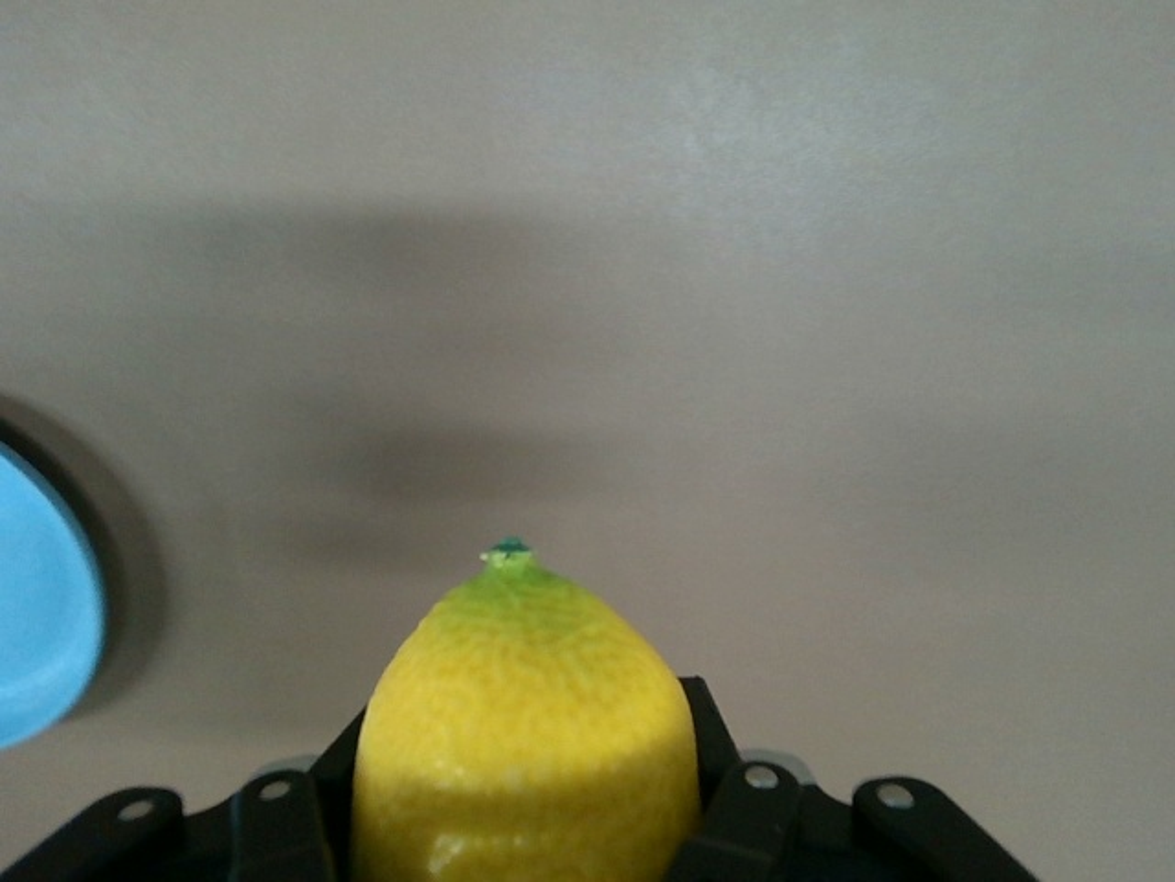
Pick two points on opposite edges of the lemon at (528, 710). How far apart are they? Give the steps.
Actual span ≈ 5.5 cm
Opposite edges: (368, 710), (689, 710)
Span in the image = 689 - 368 = 321 px
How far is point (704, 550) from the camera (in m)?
0.36
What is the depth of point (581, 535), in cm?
35.4
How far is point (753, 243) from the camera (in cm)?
30.9
